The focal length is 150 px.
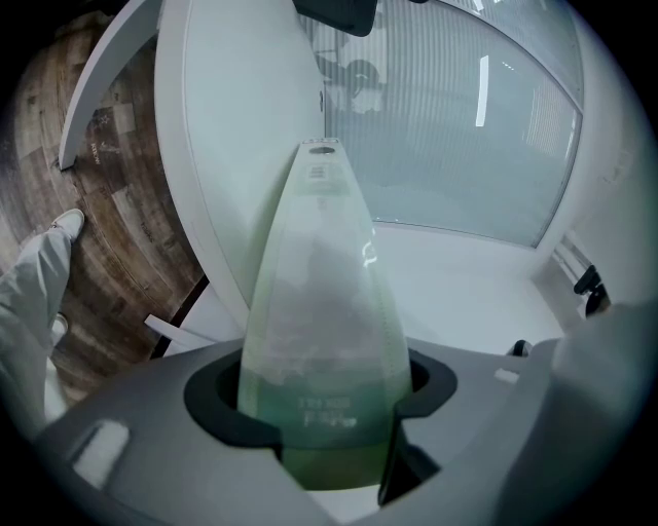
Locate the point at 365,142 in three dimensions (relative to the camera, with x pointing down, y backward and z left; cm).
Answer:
(-45.3, -49.8, -14.6)

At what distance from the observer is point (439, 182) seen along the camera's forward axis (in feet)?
1.773

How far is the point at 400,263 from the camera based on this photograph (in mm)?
785

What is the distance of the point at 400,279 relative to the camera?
0.735 metres

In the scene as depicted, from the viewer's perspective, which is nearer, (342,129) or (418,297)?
(342,129)

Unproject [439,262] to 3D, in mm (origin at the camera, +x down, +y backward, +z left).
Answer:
(11, -783, -650)

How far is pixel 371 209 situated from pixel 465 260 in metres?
0.694

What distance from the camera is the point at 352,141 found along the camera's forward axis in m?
0.503

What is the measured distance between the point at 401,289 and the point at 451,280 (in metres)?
0.329

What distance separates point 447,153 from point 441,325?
767mm

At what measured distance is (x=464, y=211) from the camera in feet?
1.947

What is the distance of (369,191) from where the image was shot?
626 mm

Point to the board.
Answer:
(317,299)

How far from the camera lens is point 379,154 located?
20.50 inches

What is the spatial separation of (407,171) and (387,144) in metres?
0.138

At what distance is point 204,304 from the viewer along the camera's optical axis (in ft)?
1.806

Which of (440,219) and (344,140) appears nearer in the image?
(344,140)

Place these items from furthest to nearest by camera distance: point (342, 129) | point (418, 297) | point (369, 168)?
point (418, 297)
point (369, 168)
point (342, 129)
